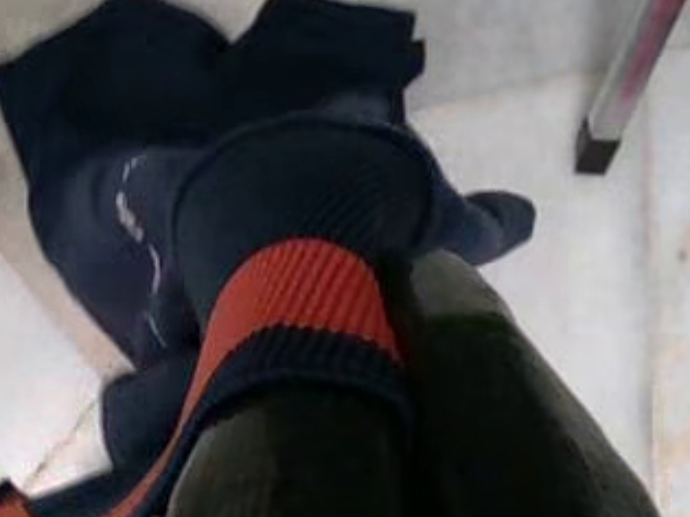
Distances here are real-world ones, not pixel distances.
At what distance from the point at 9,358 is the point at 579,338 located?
0.414 meters

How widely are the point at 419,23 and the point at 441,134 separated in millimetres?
82

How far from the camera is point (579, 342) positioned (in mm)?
659

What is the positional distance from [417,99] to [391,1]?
0.074m

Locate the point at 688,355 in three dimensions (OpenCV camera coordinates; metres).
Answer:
(0.241, 0.070, 0.665)

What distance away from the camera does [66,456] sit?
0.626 meters

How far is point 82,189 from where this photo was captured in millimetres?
612

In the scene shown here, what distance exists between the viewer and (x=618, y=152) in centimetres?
66.6

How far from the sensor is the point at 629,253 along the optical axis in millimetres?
664

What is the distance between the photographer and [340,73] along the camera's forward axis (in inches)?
25.30

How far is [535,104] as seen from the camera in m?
0.661

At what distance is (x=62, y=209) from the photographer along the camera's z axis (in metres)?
0.623

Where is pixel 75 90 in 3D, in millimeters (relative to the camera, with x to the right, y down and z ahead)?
(-198, -124, 634)

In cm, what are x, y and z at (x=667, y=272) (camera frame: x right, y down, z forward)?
(22.5, 1.1, 66.6)

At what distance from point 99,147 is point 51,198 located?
51mm

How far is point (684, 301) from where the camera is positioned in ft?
2.188
